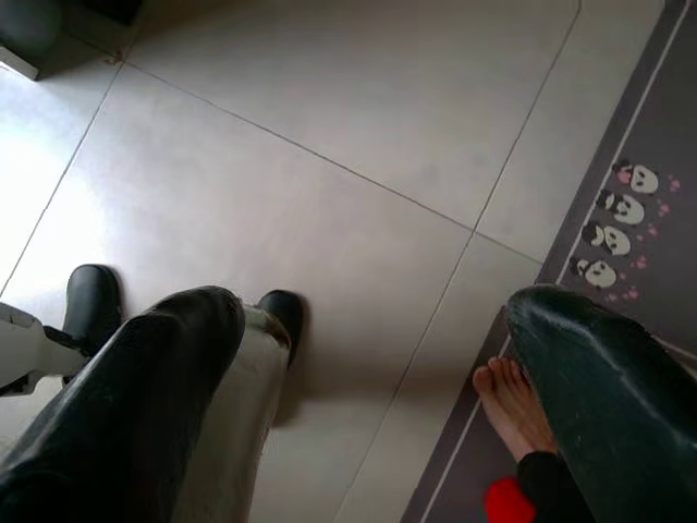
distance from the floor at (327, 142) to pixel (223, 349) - 59.5 centimeters
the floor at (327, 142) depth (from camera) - 65.3 centimeters
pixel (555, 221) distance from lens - 64.1 centimeters
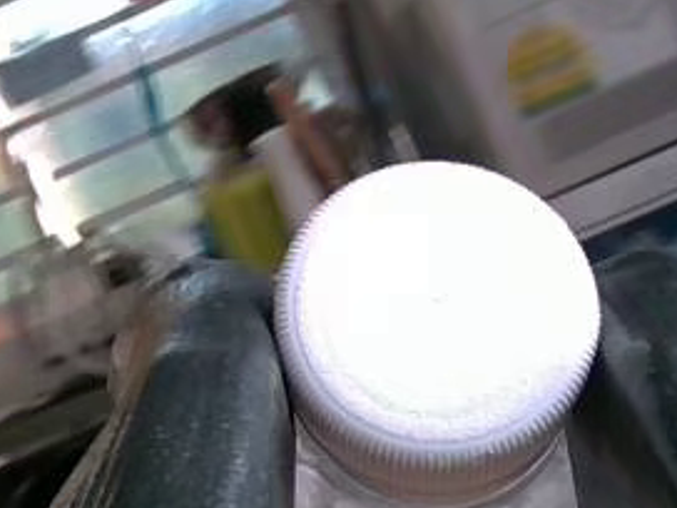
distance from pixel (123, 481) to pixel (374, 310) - 3.0 centimeters
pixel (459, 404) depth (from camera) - 8.3 centimeters
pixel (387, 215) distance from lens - 9.3 centimeters
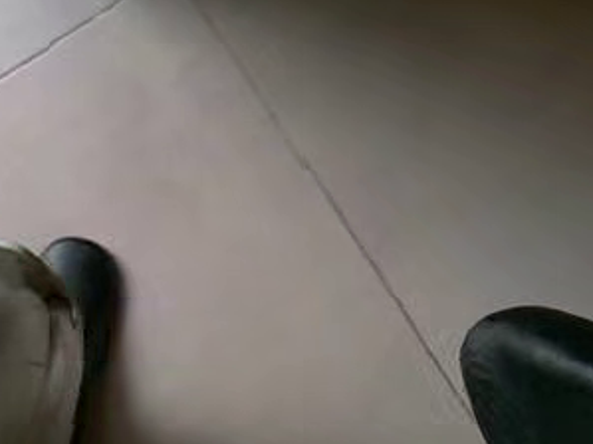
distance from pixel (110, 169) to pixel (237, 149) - 10.2 centimeters
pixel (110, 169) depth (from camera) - 63.1 centimeters
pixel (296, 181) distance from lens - 65.1 centimeters
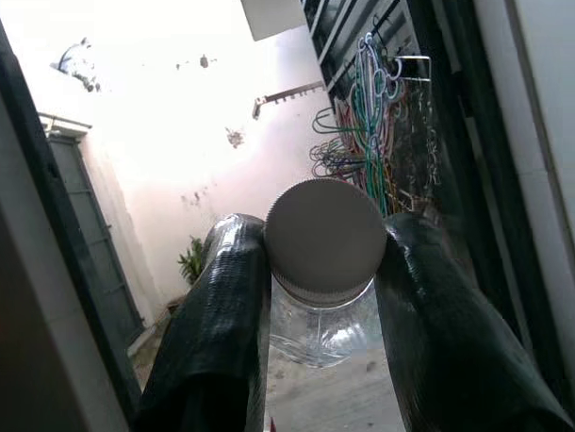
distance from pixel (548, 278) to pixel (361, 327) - 87.5 centimeters
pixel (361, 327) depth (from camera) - 11.3 centimeters
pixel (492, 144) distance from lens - 81.8 centimeters
